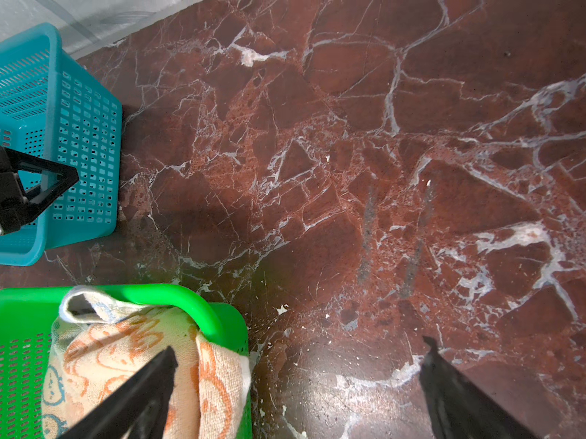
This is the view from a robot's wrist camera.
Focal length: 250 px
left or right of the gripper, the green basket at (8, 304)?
left

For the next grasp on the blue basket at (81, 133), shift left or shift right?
left

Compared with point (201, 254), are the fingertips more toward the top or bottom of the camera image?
bottom

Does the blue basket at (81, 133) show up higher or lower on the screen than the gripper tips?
higher

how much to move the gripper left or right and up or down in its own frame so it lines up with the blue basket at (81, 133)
left: 10.4 in; up: 1.6 in

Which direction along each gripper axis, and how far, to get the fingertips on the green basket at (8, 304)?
left: 13.6 in; down: 5.2 in; forward: 6.6 in

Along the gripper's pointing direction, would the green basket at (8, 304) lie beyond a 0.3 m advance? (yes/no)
no

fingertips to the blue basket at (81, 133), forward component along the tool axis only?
10.5 in

